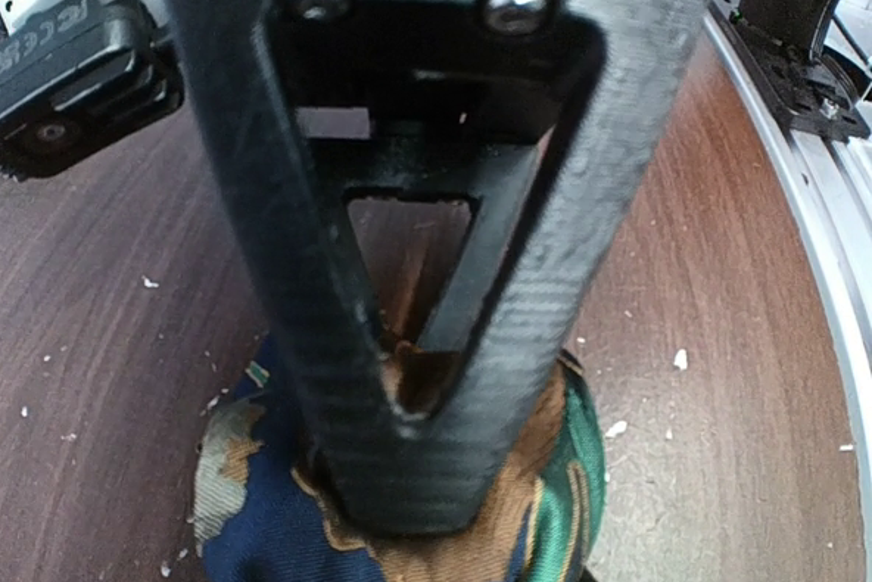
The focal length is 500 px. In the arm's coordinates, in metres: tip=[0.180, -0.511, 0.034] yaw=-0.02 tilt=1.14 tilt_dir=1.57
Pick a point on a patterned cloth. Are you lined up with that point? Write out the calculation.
Patterned cloth: pixel (271, 528)
Going straight down, the gripper lands at: (418, 504)
Gap right in the picture ≈ -0.016 m
Gap up in the picture ≈ -0.012 m
Picture right, in the arm's axes = (cos(yaw), sin(yaw)) = (cos(-0.02), sin(-0.02)) = (1.000, -0.020)
Picture up, in the arm's axes = (-sin(yaw), cos(yaw)) = (0.020, 1.000)
Move = gap right · picture right + gap up · picture up = -0.016 · (1.000, -0.020) + (-0.012) · (0.020, 1.000) = (-0.016, -0.012) m
Target = tip + move = (0.180, -0.511) + (-0.016, -0.012) = (0.164, -0.523) m
Length of the move = √((-0.016)² + (-0.012)²) = 0.02000 m
Lined up (within 0.02 m)? 0.02000 ≥ 0.02, so no
